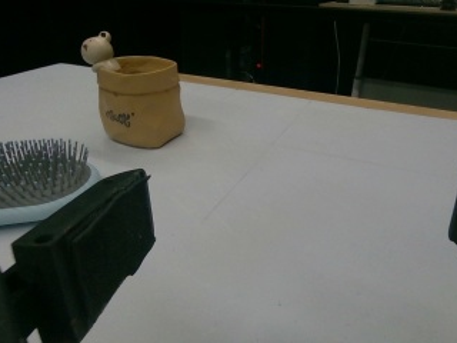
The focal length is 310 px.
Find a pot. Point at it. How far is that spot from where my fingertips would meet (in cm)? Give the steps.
Where the fingertips would meet: pixel (299, 189), depth ≈ 11.2 cm
Pot: pixel (140, 103), depth ≈ 29.0 cm
Ahead = object depth − fingertip depth = 29.0 − 11.2 = 17.8 cm
Right of the fingertips ≈ -13.5 cm
Down from the fingertips ≈ -7.0 cm
Total distance = √(ahead² + right² + down²) = √(17.8² + (-13.5)² + (-7.0)²) = 23.4 cm
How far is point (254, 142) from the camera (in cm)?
33.3
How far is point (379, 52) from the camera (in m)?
1.614
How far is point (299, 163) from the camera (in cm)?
29.5
